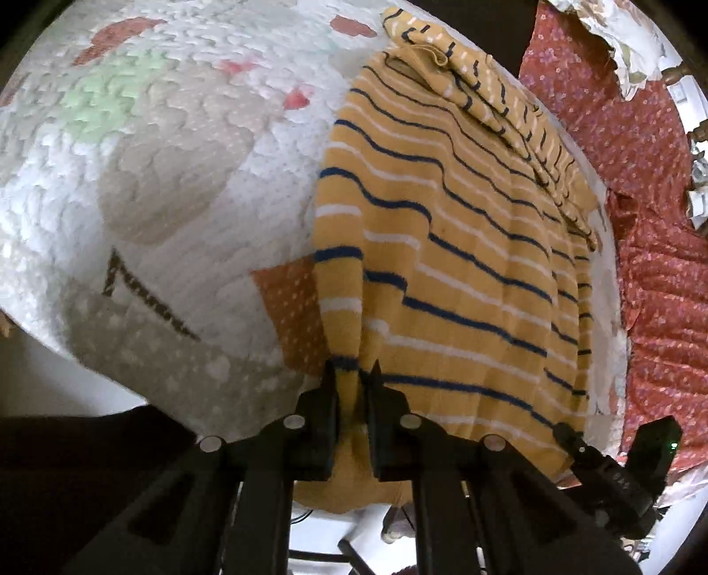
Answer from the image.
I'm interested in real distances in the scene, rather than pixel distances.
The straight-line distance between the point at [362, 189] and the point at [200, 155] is 9 centimetres.
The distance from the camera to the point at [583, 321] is 22 centimetres.
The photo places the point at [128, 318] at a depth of 9 centimetres.
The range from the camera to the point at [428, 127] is 16 centimetres.
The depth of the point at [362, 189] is 13 centimetres.
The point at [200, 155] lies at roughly 11 centimetres from the camera.
